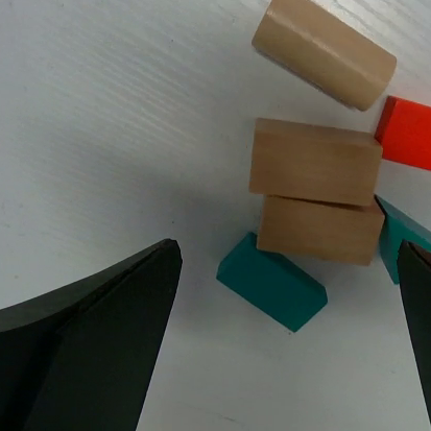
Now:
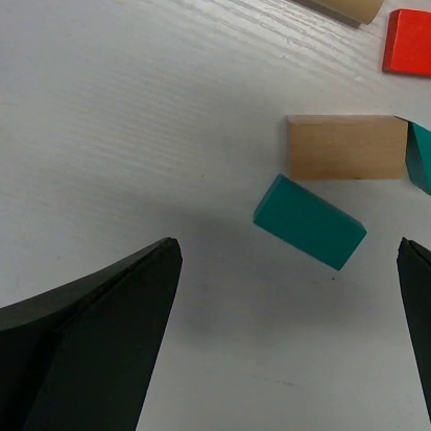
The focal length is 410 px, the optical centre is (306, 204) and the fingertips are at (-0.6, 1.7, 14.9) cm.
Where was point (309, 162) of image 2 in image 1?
[279, 234]
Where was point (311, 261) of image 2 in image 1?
[269, 321]
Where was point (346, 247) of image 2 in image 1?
[305, 313]
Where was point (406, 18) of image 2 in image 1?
[402, 108]
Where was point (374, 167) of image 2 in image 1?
[341, 251]
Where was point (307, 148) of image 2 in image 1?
[280, 217]
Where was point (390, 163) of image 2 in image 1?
[358, 250]
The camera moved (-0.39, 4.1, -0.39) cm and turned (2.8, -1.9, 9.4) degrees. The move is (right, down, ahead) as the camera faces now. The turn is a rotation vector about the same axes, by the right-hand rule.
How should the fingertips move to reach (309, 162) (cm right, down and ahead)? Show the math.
Same point in image 1: (279, 234)
Lens distortion: small
Without the rotation = (279, 234) rotated by (-2.8, 1.9, -9.4) degrees = (299, 257)
Disparity in y = 257 - 162 = 95 px
Pixels from centre = 257 - 204 = 53 px
Depth = (focal length · move down - pixels from centre · move ahead) / disparity = (410 · 4.1 - 53 · (-0.39)) / 95 = (1681 - (-20.67)) / 95 = 1701.67 / 95 = 17.9 cm
Right of the camera = (x - centre x) · depth / focal length = (309 - 306) · 17.9 / 410 = 0.1 cm
Down from the camera = (y - centre y) · depth / focal length = (162 - 204) · 17.9 / 410 = -1.8 cm
From the fingertips = (right, down, depth) - fingertips = (0.1, -1.8, 17.9) - (-0.6, 1.7, 14.9) = (0.7, -3.5, 3.0) cm
Between the fingers? no
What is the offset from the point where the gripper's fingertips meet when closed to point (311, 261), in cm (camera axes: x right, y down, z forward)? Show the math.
Same point in image 1: (269, 321)
Lens distortion: small
Without the rotation = (269, 321) rotated by (-2.8, 1.9, -9.4) degrees = (304, 346)
Disparity in y = 346 - 261 = 85 px
Pixels from centre = 346 - 204 = 142 px
Depth = (focal length · move down - pixels from centre · move ahead) / disparity = (410 · 4.1 - 142 · (-0.39)) / 85 = (1681 - (-55.38)) / 85 = 1736.38 / 85 = 20.4 cm
Right of the camera = (x - centre x) · depth / focal length = (311 - 306) · 20.4 / 410 = 0.2 cm
Down from the camera = (y - centre y) · depth / focal length = (261 - 204) · 20.4 / 410 = 2.8 cm
From the fingertips = (right, down, depth) - fingertips = (0.2, 2.8, 20.4) - (-0.6, 1.7, 14.9) = (0.8, 1.1, 5.5) cm
Between the fingers? no
